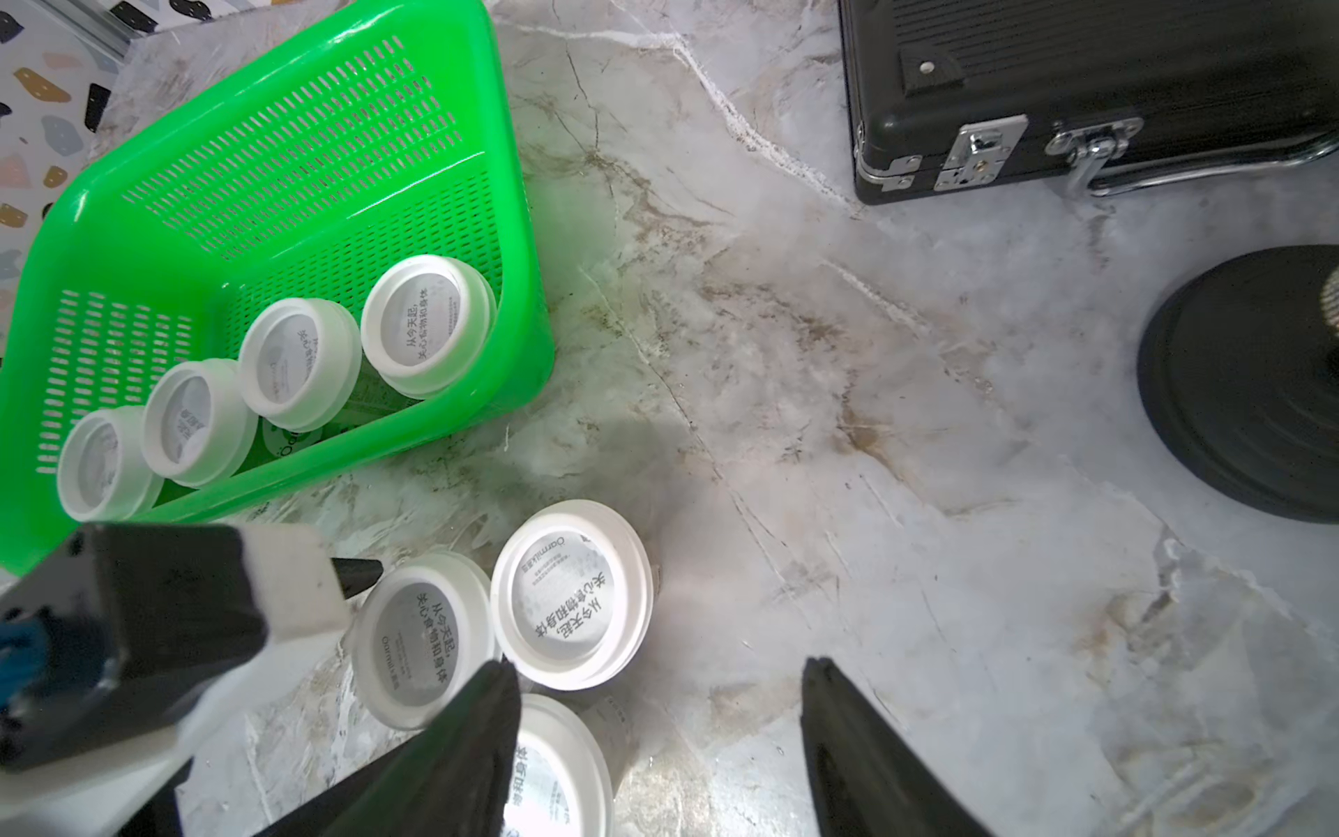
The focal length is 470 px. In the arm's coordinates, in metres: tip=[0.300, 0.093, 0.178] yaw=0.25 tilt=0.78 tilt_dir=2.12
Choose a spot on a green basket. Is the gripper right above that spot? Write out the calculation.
Green basket: at (337, 164)
Spot straight below the gripper: (750, 607)
Offset right in the image ≈ -0.285 m
Offset up in the image ≈ 0.283 m
Image right, in the arm's axes = (cos(yaw), sin(yaw)) = (cos(0.25), sin(0.25)) = (0.969, 0.247)
Image up, in the arm's axes = (-sin(yaw), cos(yaw)) = (-0.247, 0.969)
Move = offset right · image right + offset up · image up = -0.285 · (0.969, 0.247) + 0.283 · (-0.247, 0.969) = (-0.346, 0.204) m
Goal = tip + move = (0.300, 0.093) + (-0.346, 0.204) = (-0.046, 0.297) m
Distance to move = √((-0.346)² + 0.204²) = 0.402 m
Lined up (within 0.02 m)? 0.402 ≥ 0.02, so no
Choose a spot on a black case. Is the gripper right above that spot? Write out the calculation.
Black case: at (992, 91)
Spot straight below the gripper: (750, 607)
Offset right in the image ≈ 0.121 m
Offset up in the image ≈ 0.207 m
Image right, in the arm's axes = (cos(yaw), sin(yaw)) = (cos(0.25), sin(0.25)) = (0.969, 0.247)
Image up, in the arm's axes = (-sin(yaw), cos(yaw)) = (-0.247, 0.969)
Move = offset right · image right + offset up · image up = 0.121 · (0.969, 0.247) + 0.207 · (-0.247, 0.969) = (0.066, 0.230) m
Goal = tip + move = (0.300, 0.093) + (0.066, 0.230) = (0.366, 0.323) m
Distance to move = √(0.066² + 0.230²) = 0.239 m
Lined up (within 0.02 m)? 0.239 ≥ 0.02, so no
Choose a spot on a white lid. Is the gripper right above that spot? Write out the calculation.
White lid: at (109, 483)
Spot straight below the gripper: (750, 607)
Offset right in the image ≈ -0.388 m
Offset up in the image ≈ 0.062 m
Image right, in the arm's axes = (cos(yaw), sin(yaw)) = (cos(0.25), sin(0.25)) = (0.969, 0.247)
Image up, in the arm's axes = (-sin(yaw), cos(yaw)) = (-0.247, 0.969)
Move = offset right · image right + offset up · image up = -0.388 · (0.969, 0.247) + 0.062 · (-0.247, 0.969) = (-0.391, -0.036) m
Goal = tip + move = (0.300, 0.093) + (-0.391, -0.036) = (-0.091, 0.057) m
Distance to move = √((-0.391)² + (-0.036)²) = 0.393 m
Lined up (within 0.02 m)? 0.393 ≥ 0.02, so no
